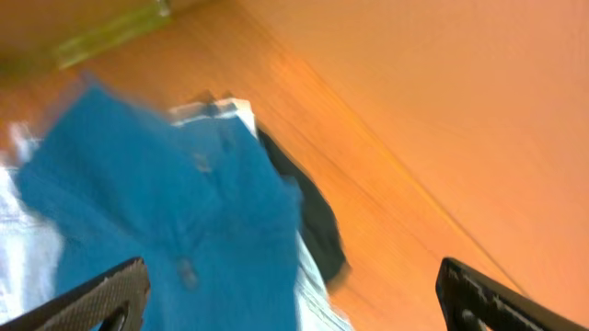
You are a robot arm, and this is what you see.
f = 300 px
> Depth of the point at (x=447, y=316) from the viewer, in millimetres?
89
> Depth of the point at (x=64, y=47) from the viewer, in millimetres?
329
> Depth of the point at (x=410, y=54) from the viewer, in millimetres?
396
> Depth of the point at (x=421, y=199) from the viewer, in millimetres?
522
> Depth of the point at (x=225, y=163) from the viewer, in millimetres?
253
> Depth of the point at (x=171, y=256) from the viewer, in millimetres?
198
